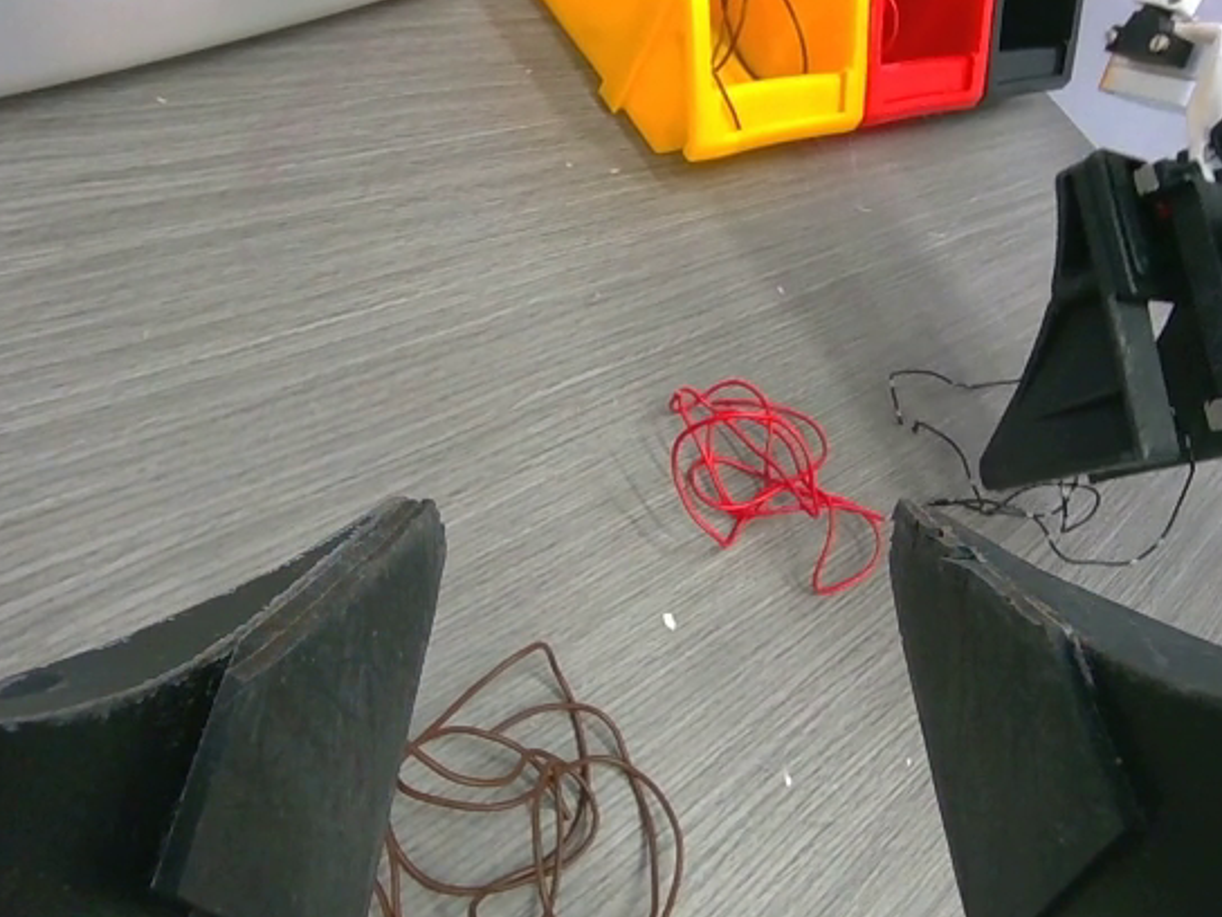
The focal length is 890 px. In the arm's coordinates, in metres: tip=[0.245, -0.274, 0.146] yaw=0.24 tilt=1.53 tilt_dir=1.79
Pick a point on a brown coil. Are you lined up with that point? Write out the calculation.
Brown coil: pixel (555, 781)
Spot straight below the gripper: (481, 740)
Offset right in the image ~ 0.021 m
Offset up in the image ~ -0.009 m
Image right, in the arm's axes = (cos(yaw), sin(yaw)) = (cos(0.24), sin(0.24)) = (0.971, 0.238)
Image up, in the arm's axes = (-sin(yaw), cos(yaw)) = (-0.238, 0.971)
Move = offset right * image right + offset up * image up = 0.021 * (0.971, 0.238) + (-0.009) * (-0.238, 0.971) = (0.023, -0.004) m
Target = tip + move = (0.245, -0.274) + (0.023, -0.004) = (0.268, -0.278) m
Distance to move = sqrt(0.023**2 + (-0.004)**2) = 0.023 m
Lined up (within 0.02 m)? 0.023 >= 0.02, so no
